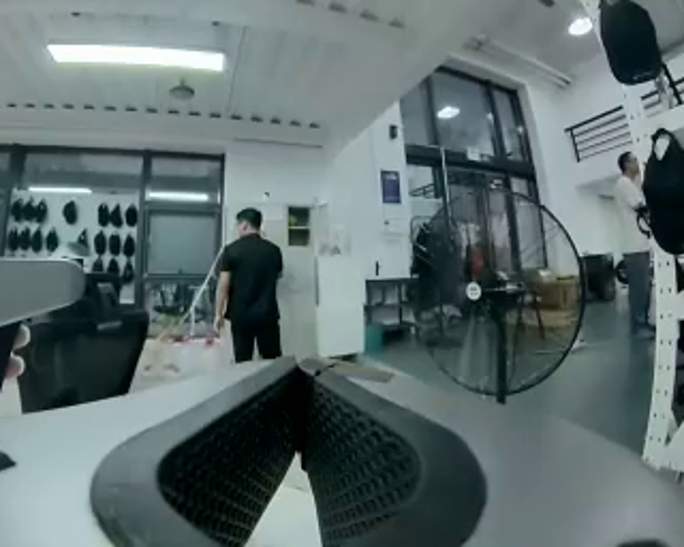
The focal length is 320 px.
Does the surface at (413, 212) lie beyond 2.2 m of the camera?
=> Yes
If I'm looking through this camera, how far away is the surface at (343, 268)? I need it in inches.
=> 129.1 in
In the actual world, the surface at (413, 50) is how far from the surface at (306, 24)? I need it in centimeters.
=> 81.1 cm
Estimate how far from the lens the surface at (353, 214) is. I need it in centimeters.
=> 381.6 cm
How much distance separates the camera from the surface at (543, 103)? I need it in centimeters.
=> 577.2 cm
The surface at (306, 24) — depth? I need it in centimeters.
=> 162.2 cm
